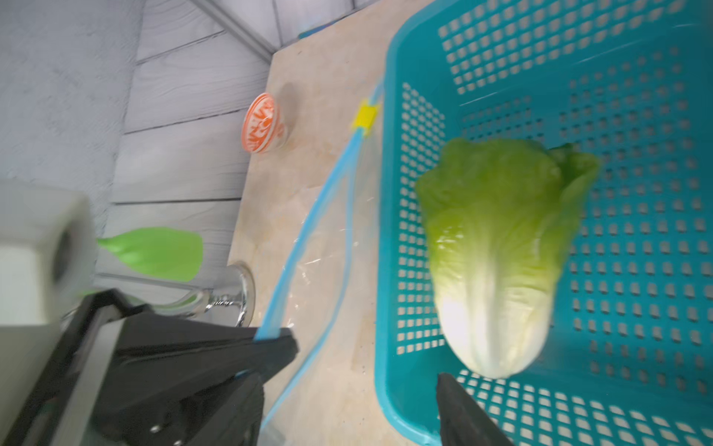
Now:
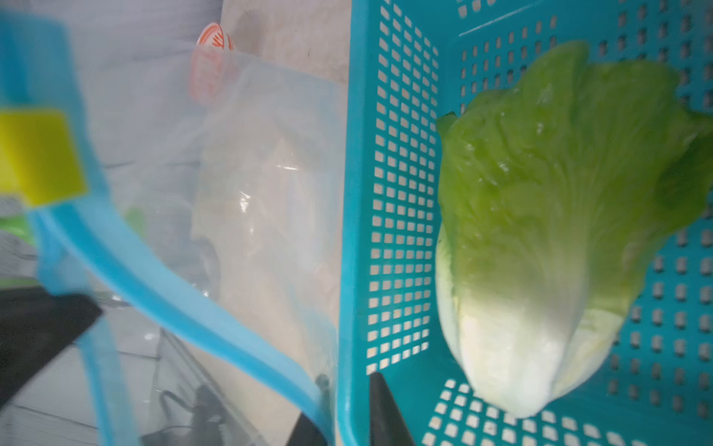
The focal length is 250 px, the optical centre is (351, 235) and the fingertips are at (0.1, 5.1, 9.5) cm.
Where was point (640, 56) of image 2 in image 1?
[586, 123]
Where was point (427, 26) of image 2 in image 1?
[436, 100]
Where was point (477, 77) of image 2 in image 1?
[475, 134]
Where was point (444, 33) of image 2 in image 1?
[448, 104]
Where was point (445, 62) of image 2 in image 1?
[450, 124]
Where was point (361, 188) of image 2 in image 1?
[391, 213]
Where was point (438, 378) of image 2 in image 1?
[453, 366]
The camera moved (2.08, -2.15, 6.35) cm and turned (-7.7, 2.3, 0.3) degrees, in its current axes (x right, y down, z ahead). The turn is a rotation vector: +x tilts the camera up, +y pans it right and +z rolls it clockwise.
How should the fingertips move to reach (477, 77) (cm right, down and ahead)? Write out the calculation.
In image 1: (475, 134)
Lens distortion: small
Without the rotation = (475, 134) rotated by (7.7, -2.3, -0.3) degrees = (470, 94)
Parallax in y = 94 - 77 = 17 px
Pixels from centre = 94 - 235 = -141 px
Depth = (focal length * move down - pixels from centre * move ahead) / parallax = (250 * (-2.15) - (-141) * 6.35) / 17 = (-537.5 - (-895.35)) / 17 = 357.85 / 17 = 21.1 cm
Right of the camera ~ 10.7 cm
Down from the camera ~ -12.5 cm
Offset = (right, down, depth) - fingertips = (10.7, -12.5, 21.1) - (0.1, 5.1, 9.5) = (10.6, -17.6, 11.6) cm
Would the fingertips close on that exact spot? no
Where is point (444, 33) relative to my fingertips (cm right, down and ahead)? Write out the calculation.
In image 1: (448, 104)
Lens distortion: small
Without the rotation = (448, 104) rotated by (7.7, -2.3, -0.3) degrees = (443, 60)
Parallax in y = 60 - 33 = 27 px
Pixels from centre = 60 - 235 = -175 px
Depth = (focal length * move down - pixels from centre * move ahead) / parallax = (250 * (-2.15) - (-175) * 6.35) / 27 = (-537.5 - (-1111.25)) / 27 = 573.75 / 27 = 21.2 cm
Right of the camera ~ 7.9 cm
Down from the camera ~ -16.0 cm
Offset = (right, down, depth) - fingertips = (7.9, -16.0, 21.2) - (0.1, 5.1, 9.5) = (7.8, -21.1, 11.7) cm
Would the fingertips close on that exact spot? no
